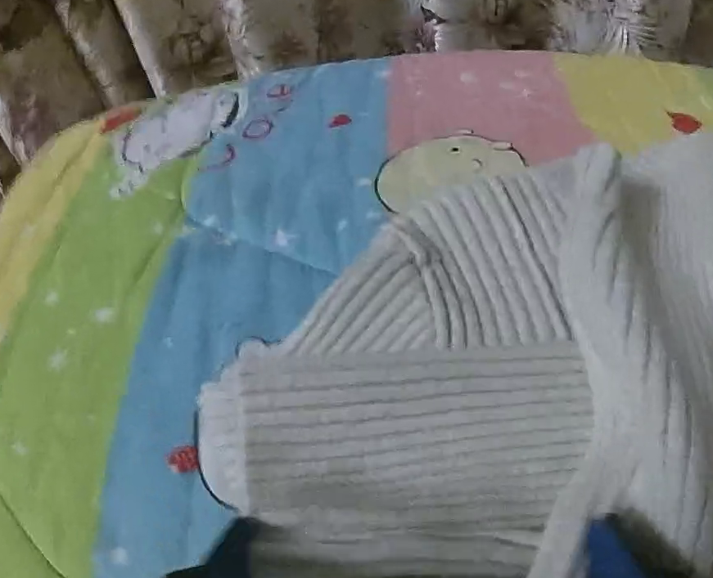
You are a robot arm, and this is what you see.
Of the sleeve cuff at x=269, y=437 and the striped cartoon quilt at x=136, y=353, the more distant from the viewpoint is the striped cartoon quilt.
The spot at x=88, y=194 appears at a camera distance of 308 millimetres.
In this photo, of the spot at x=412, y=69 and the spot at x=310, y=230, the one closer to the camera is the spot at x=310, y=230.
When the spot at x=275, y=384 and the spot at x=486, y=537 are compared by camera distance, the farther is the spot at x=275, y=384.
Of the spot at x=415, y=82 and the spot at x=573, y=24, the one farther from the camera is the spot at x=573, y=24.
